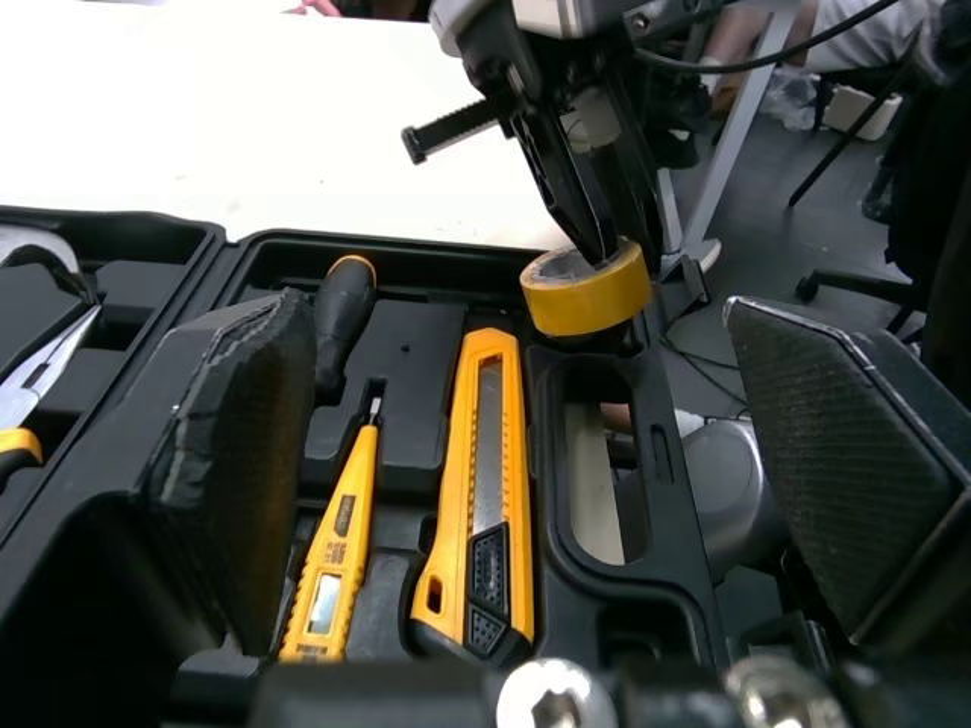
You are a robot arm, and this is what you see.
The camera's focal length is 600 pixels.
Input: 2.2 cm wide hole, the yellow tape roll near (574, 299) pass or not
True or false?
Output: false
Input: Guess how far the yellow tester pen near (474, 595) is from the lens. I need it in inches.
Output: It's roughly 6.9 in from the lens.
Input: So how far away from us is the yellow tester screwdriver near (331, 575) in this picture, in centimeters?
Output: Estimated at 17.7 cm.
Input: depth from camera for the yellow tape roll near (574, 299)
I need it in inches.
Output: 8.9 in.
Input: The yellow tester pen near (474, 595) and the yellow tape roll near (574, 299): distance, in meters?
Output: 0.112 m or so.
